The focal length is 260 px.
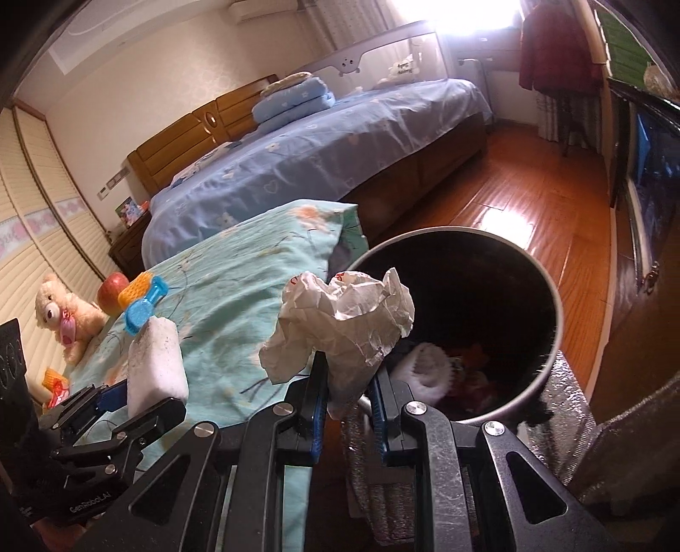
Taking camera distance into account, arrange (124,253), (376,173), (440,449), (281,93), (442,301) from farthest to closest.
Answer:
(124,253), (281,93), (376,173), (442,301), (440,449)

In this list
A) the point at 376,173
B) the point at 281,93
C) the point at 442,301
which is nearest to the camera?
the point at 442,301

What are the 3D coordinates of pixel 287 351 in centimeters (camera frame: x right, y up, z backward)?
(-2.3, -2.3, -9.9)

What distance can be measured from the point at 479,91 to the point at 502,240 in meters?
1.507

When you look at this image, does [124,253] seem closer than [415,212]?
No

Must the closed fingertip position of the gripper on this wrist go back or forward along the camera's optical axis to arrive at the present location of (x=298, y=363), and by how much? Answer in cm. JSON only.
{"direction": "back", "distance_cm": 2.8}

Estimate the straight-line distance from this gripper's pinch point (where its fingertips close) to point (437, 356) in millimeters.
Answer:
148

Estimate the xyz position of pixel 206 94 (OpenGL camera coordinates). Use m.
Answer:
(-1.384, 1.965, -1.778)

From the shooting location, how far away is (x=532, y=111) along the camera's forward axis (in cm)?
135.6

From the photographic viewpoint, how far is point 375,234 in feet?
3.142

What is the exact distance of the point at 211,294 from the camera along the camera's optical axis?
291mm

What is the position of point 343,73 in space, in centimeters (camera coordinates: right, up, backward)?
(-2.0, 182.9, -162.6)

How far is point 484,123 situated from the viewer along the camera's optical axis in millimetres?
1189

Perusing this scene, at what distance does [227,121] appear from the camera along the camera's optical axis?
78.46 inches

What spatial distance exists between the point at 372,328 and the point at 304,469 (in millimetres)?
121

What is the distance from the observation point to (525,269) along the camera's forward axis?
0.202 metres

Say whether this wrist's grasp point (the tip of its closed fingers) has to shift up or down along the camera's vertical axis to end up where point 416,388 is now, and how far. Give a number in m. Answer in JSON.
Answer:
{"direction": "down", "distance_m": 0.045}

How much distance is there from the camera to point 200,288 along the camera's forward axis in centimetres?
31.4

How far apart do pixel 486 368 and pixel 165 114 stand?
9.610 feet

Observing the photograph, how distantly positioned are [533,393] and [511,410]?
0.019 meters

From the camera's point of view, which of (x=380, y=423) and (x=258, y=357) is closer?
(x=380, y=423)

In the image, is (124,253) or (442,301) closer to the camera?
(442,301)

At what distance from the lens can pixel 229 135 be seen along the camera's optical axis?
205.9cm

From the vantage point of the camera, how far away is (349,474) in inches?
13.17

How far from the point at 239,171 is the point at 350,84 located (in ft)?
6.010

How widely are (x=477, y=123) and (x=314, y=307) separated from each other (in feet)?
5.289

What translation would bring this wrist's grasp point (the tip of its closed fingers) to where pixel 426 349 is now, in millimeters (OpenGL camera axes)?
(79, -21, -118)
